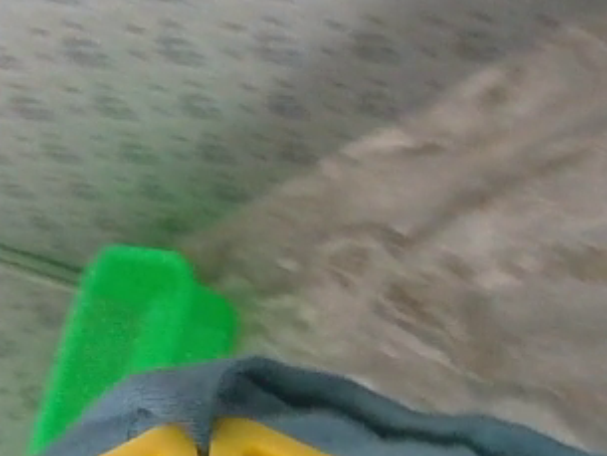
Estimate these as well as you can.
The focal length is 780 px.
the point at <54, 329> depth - 1061 millimeters
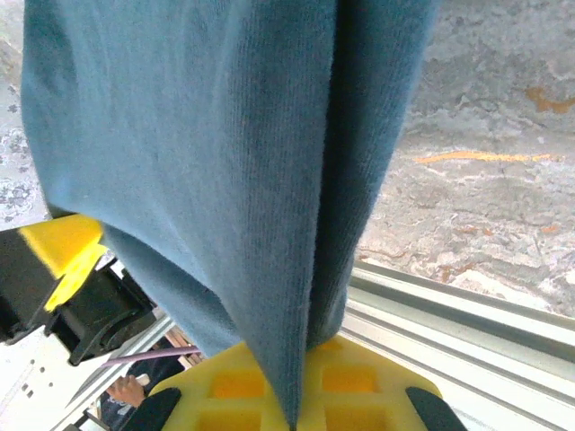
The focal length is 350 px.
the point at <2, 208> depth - 573 millimeters
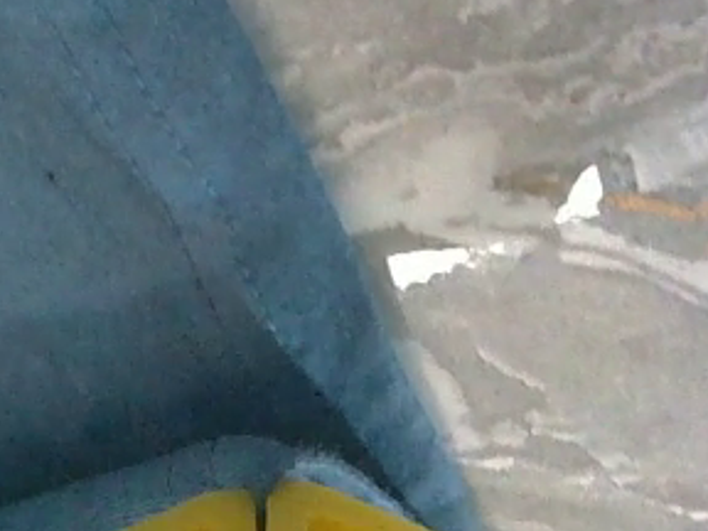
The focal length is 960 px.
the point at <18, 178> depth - 106 millimeters
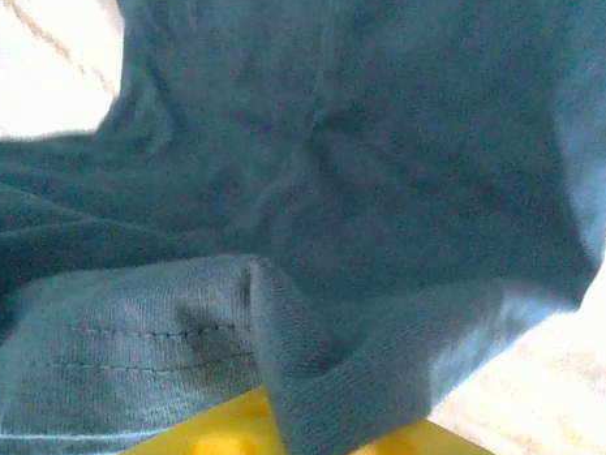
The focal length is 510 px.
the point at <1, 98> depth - 343 millimeters
